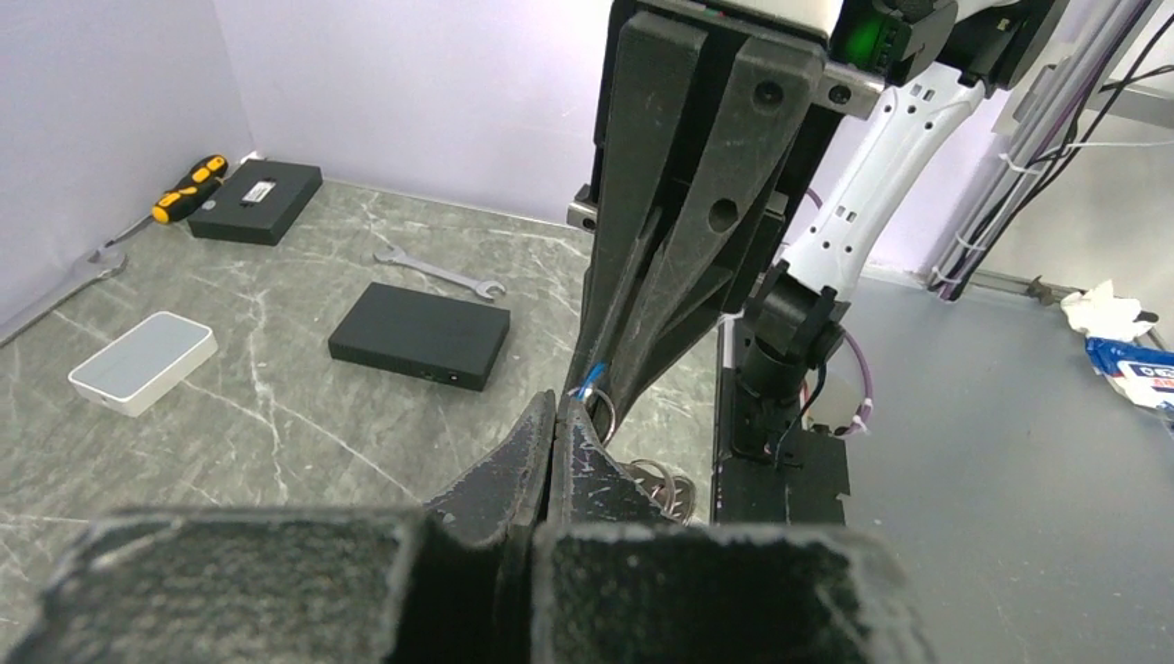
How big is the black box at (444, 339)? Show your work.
Physical span ≈ 16.3 cm
Endpoints: (345, 318), (499, 352)
Span in the image = √((499 - 345)² + (352 - 318)²) = 158 px
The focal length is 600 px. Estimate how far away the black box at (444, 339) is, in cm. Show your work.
Distance = focal length × physical span / span in the image = 600 × 16.3 / 158 = 61.9 cm
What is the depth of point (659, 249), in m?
0.175
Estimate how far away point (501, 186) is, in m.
0.861
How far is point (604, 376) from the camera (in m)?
0.178
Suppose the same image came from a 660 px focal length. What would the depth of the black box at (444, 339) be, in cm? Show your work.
Distance = focal length × physical span / span in the image = 660 × 16.3 / 158 = 68.1 cm
